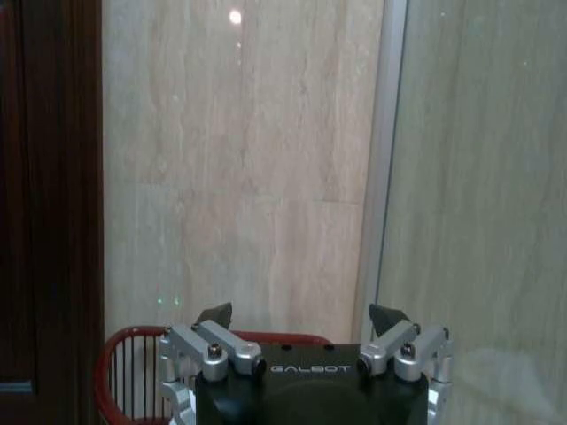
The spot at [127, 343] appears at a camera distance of 538 mm.
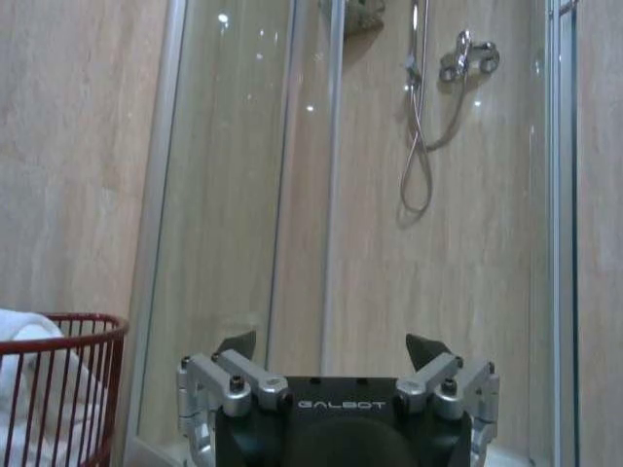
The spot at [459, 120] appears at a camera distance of 1257 mm.
